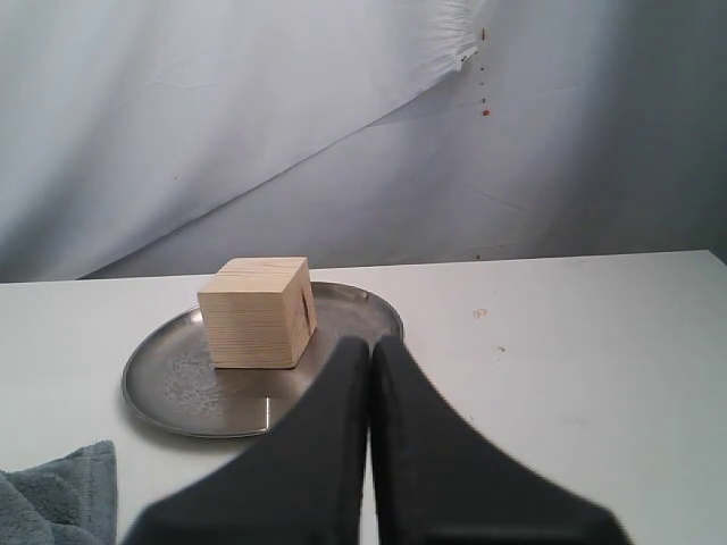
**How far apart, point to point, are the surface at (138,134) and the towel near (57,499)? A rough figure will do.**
70 centimetres

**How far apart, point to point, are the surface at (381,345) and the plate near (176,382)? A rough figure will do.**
44 centimetres

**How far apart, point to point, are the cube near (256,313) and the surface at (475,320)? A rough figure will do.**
22 centimetres

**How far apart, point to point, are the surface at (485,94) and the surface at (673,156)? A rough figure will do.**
30 centimetres

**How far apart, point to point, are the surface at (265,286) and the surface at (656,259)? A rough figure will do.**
45 centimetres

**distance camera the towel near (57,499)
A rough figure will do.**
33 centimetres

